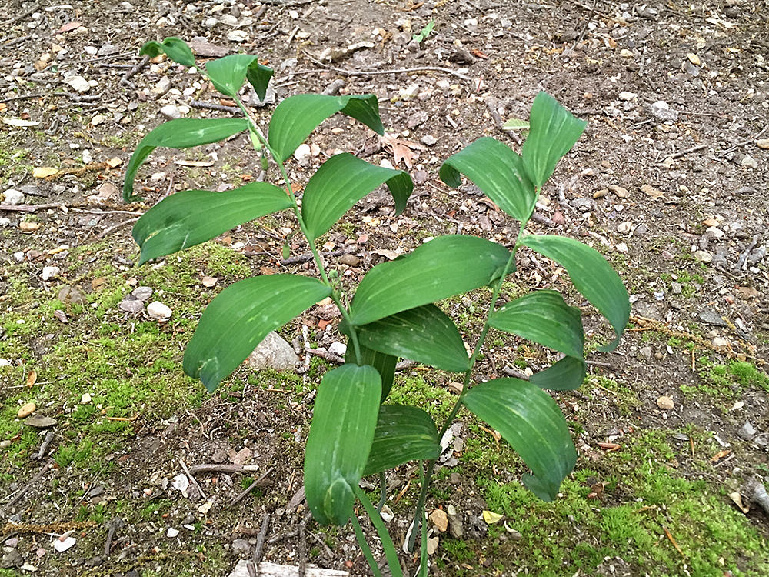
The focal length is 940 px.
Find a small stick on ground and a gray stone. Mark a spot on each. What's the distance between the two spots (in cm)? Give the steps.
Small stick on ground: pixel (222, 468), depth ≈ 75.8 cm
Gray stone: pixel (274, 354), depth ≈ 84.6 cm
Offset across the image ≈ 9.1 cm
Depth offset = 84.6 - 75.8 = 8.8 cm
Total distance = √(offset across the image² + depth offset²) = √(9.1² + 8.8²) = 12.7 cm
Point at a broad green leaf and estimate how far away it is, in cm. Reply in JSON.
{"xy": [427, 276], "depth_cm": 53.0}
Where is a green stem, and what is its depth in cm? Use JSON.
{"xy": [464, 384], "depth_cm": 61.5}
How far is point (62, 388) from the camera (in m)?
0.815
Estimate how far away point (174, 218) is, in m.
0.537
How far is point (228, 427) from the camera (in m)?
0.791
